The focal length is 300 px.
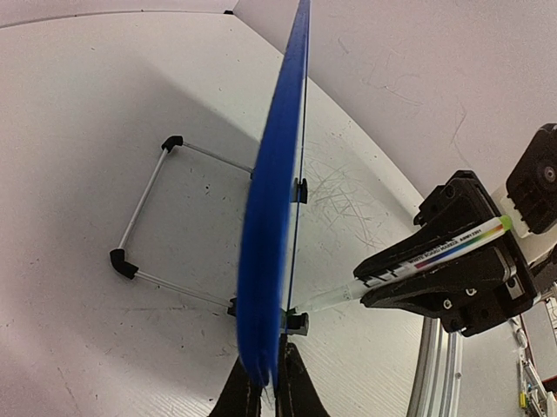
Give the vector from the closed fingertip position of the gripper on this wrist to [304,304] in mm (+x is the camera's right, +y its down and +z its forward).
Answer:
(17, 1, 53)

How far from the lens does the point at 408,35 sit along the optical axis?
552mm

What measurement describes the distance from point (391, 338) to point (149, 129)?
376 millimetres

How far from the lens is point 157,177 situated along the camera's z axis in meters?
0.267

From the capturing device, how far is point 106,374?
0.152 meters

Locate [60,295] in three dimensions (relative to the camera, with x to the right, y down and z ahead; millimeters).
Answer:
(-145, 64, 162)

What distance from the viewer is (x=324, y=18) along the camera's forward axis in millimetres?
624

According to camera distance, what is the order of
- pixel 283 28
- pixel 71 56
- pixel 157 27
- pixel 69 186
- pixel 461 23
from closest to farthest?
pixel 69 186 < pixel 71 56 < pixel 157 27 < pixel 461 23 < pixel 283 28

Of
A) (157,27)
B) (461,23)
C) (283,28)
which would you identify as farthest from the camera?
(283,28)

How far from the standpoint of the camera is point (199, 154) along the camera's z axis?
0.316 metres

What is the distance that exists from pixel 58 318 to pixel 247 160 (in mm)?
269

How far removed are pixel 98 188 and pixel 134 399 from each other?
16.9 cm

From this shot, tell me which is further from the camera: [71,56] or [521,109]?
[521,109]

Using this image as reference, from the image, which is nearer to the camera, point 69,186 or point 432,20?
point 69,186

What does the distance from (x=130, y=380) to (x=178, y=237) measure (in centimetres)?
12.6

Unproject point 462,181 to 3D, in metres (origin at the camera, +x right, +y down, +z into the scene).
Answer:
(0.119, -0.014, 0.158)

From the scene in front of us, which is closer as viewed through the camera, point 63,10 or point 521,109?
point 63,10

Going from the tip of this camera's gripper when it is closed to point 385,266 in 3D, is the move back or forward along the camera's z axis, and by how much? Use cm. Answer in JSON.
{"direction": "forward", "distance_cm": 4.5}

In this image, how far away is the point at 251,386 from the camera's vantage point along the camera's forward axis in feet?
0.223

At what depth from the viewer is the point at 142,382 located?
16.2 cm

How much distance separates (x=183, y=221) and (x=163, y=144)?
0.089m

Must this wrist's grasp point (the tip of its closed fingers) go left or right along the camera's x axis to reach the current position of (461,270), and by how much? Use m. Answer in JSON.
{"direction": "right", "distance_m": 0.097}

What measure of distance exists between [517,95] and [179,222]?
72.5 cm

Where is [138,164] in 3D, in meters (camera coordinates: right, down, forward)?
(-0.126, -0.037, 0.262)

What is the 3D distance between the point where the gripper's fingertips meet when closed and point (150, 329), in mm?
135

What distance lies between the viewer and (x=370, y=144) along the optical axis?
639 millimetres

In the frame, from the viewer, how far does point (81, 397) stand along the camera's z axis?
0.436 ft
